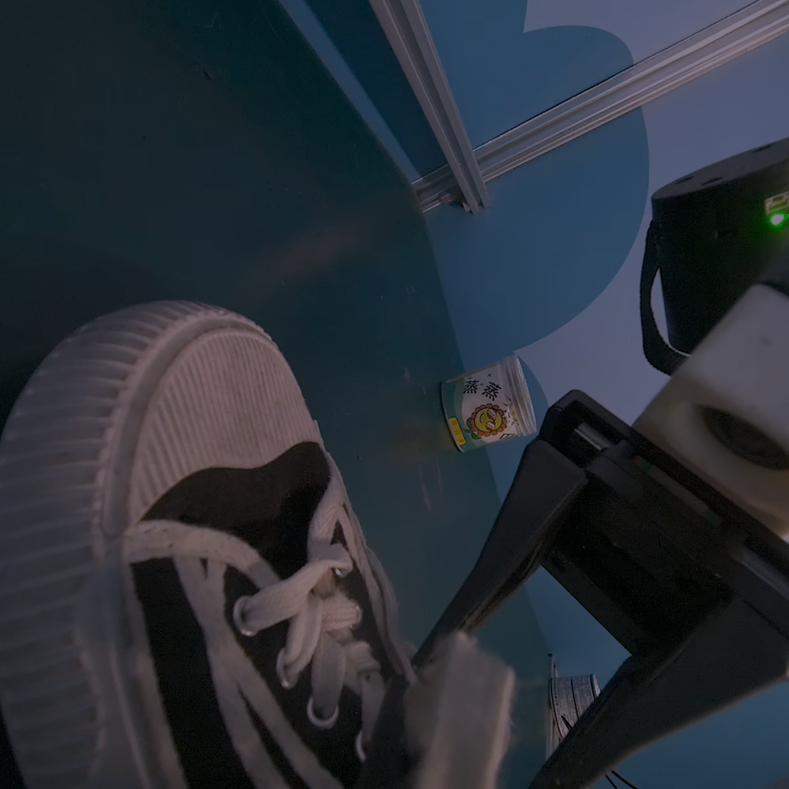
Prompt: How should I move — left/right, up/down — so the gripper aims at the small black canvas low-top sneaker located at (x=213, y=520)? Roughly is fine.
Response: left by 4 centimeters, up by 3 centimeters

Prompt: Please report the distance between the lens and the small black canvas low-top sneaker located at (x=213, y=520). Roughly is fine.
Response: about 10 centimeters

